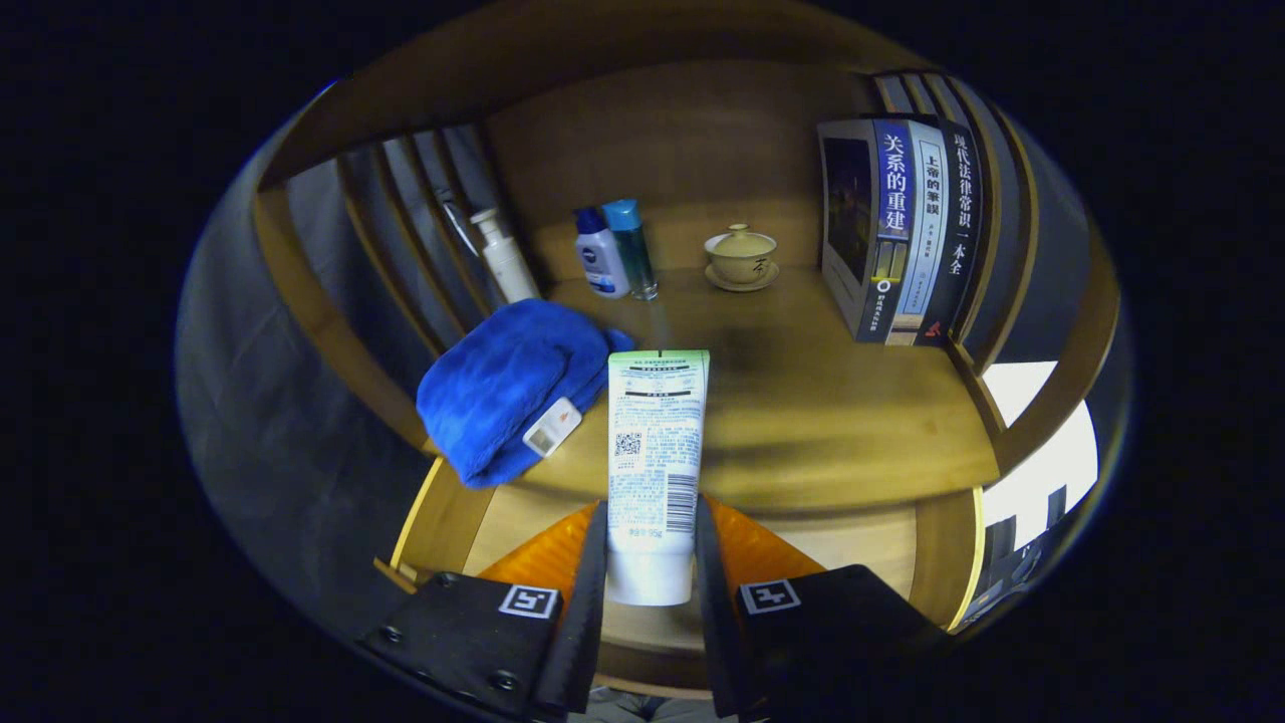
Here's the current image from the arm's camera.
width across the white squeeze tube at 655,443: 34 mm
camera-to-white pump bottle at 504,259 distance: 361 mm
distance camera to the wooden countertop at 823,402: 239 mm
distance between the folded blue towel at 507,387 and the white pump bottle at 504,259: 234 mm
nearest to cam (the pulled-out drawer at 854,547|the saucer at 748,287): The pulled-out drawer
